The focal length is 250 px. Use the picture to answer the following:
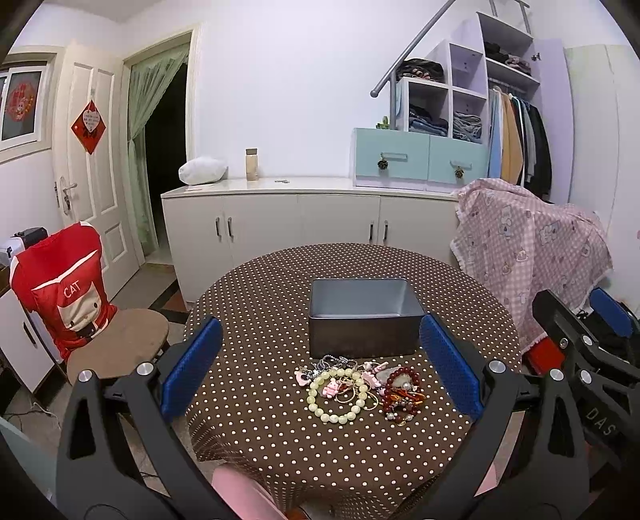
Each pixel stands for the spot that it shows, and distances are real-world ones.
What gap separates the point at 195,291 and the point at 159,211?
134.8 centimetres

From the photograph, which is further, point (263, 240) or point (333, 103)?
point (333, 103)

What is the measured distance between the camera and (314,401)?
22.8cm

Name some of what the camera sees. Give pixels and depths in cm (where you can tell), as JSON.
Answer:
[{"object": "grey open box", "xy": [362, 318], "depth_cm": 26.7}, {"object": "round worktop", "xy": [260, 304], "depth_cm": 40.0}, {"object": "red cover", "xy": [60, 288]}, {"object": "dark red bead bracelet", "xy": [401, 393]}, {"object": "pale bead bracelet", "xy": [338, 396]}]

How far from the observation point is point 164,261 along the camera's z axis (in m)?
2.053

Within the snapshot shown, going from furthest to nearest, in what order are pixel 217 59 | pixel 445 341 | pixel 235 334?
1. pixel 217 59
2. pixel 235 334
3. pixel 445 341

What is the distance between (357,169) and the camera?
1125 millimetres

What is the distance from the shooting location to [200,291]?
4.389ft

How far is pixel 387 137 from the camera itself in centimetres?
105.3

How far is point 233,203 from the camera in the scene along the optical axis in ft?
3.675

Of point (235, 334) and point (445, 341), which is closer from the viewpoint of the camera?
point (445, 341)

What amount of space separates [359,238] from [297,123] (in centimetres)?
82.0

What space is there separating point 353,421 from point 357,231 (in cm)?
97.4

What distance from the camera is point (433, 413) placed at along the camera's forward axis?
20.6 centimetres

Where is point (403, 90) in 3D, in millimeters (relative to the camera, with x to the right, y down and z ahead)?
(399, -768, 990)

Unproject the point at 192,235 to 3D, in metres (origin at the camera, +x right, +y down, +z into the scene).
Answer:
(-0.689, -0.061, 1.191)

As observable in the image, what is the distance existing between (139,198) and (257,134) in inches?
55.93

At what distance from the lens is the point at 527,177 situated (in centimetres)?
96.7
